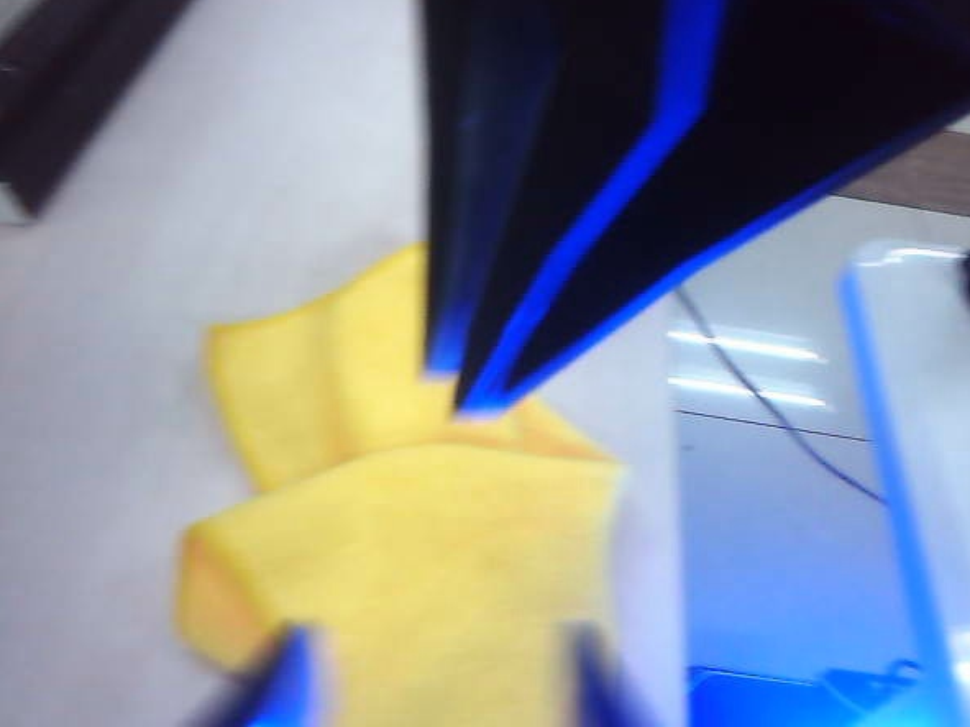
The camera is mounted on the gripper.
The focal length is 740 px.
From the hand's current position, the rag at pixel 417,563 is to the left.
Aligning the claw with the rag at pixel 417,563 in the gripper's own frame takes 25 mm to the left and 117 mm down.
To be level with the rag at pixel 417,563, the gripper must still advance 125 mm.
